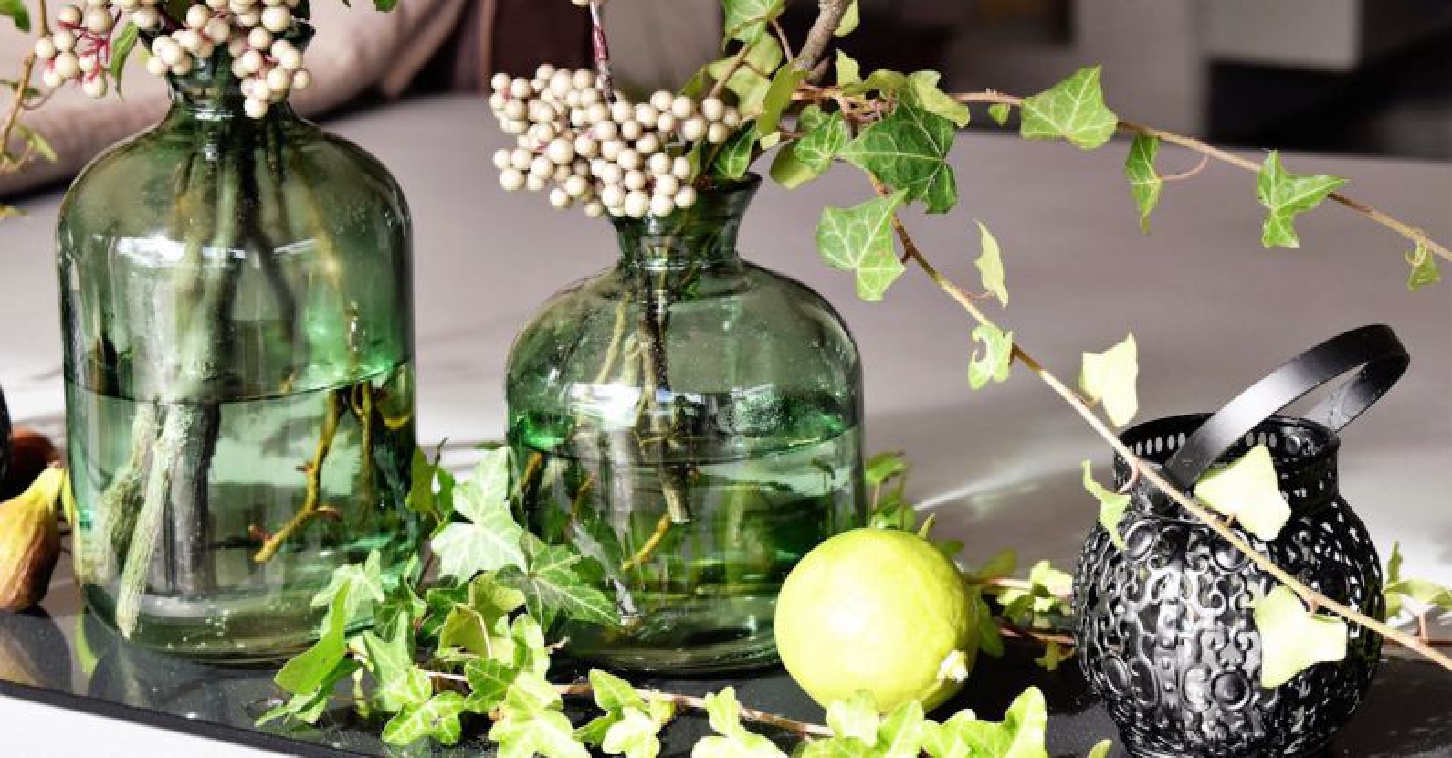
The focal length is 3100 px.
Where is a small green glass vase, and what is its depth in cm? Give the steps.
Location: (234, 375)
Edges: (229, 63), (229, 660)
Size in the image = 660 - 63 = 597 px
True size ≈ 18.6 cm
Depth = focal length * true size / size in the image = 3100 * 18.6 / 597 = 96.6 cm
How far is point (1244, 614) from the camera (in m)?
0.848
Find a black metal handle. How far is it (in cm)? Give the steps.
Location: (1295, 386)
Edges: (1166, 464), (1399, 344)
Size in the image = sqrt((1399 - 1166)^2 + (464 - 344)^2) = 262 px
True size ≈ 7.2 cm
Depth = focal length * true size / size in the image = 3100 * 7.2 / 262 = 85.2 cm
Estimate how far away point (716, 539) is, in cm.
94.5
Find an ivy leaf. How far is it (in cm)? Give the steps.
Location: (483, 523)
Edges: (468, 578), (501, 448)
Size in the image = sqrt((501 - 468)^2 + (578 - 448)^2) = 134 px
True size ≈ 4.1 cm
Depth = focal length * true size / size in the image = 3100 * 4.1 / 134 = 94.9 cm
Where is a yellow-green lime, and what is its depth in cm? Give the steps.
Location: (877, 620)
Edges: (777, 605), (976, 636)
Size in the image = sqrt((976 - 777)^2 + (636 - 605)^2) = 201 px
True size ≈ 5.8 cm
Depth = focal length * true size / size in the image = 3100 * 5.8 / 201 = 89.5 cm
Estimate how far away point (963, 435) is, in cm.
124.2
